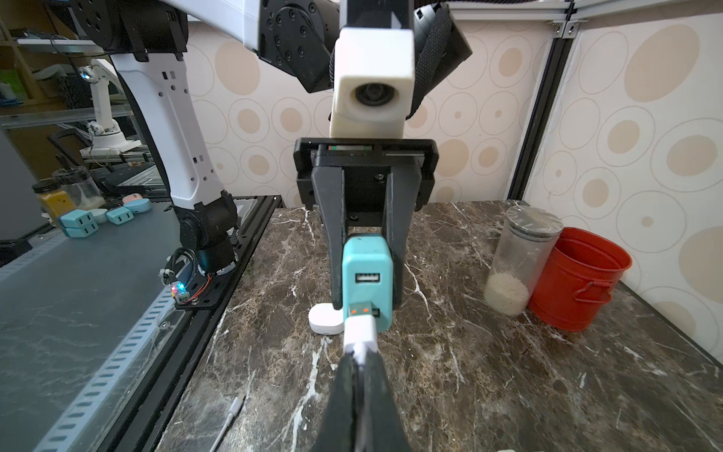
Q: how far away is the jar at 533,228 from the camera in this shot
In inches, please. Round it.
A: 13 in
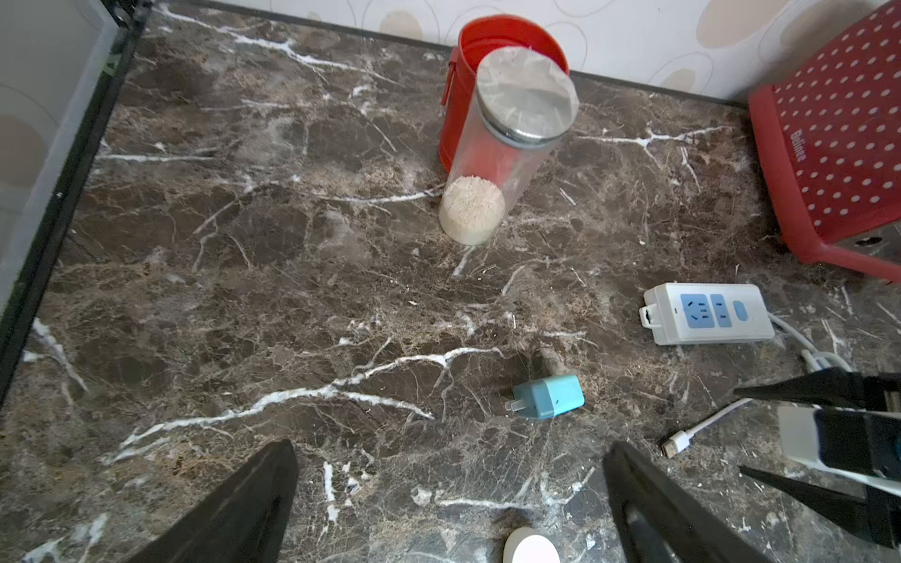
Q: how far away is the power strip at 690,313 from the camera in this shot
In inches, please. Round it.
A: 13 in
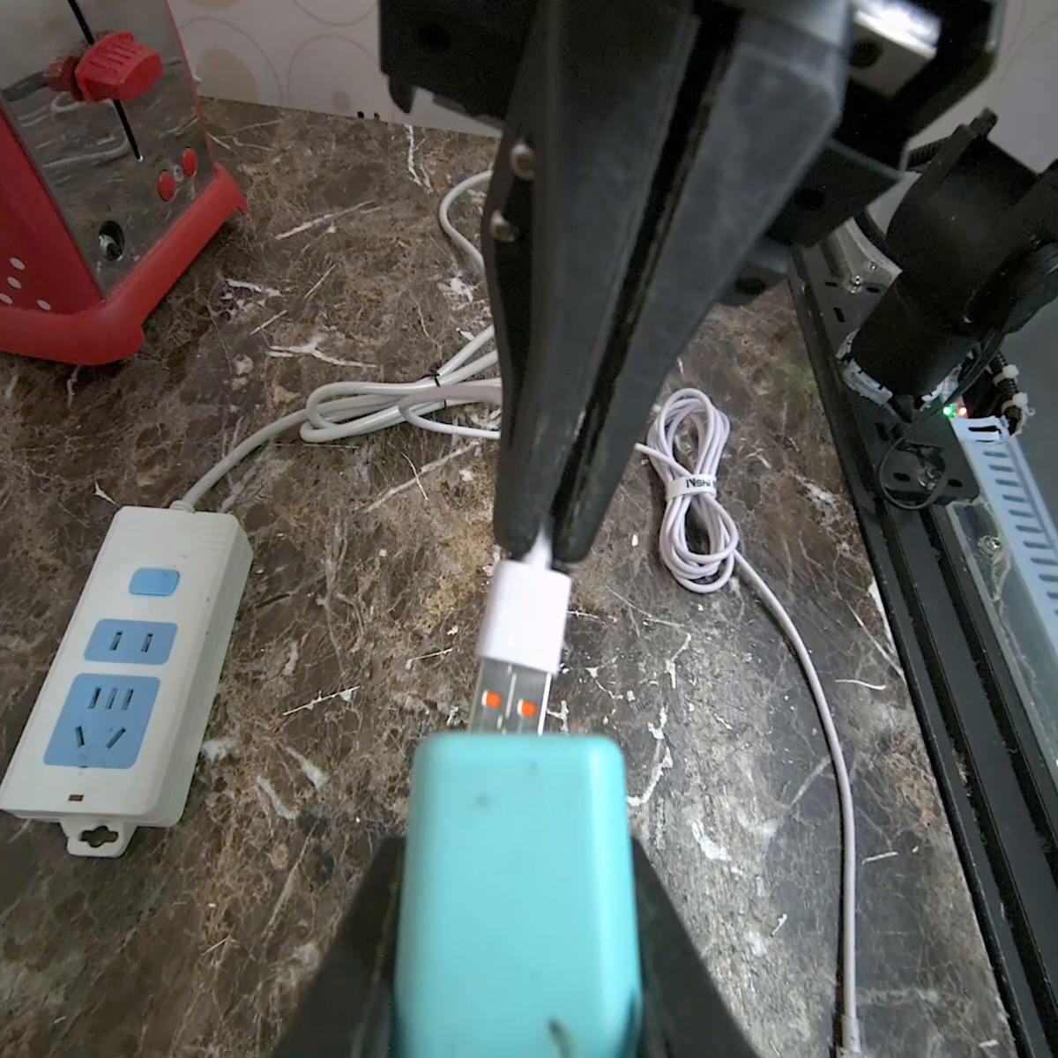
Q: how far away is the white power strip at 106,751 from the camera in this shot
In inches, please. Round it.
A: 9 in
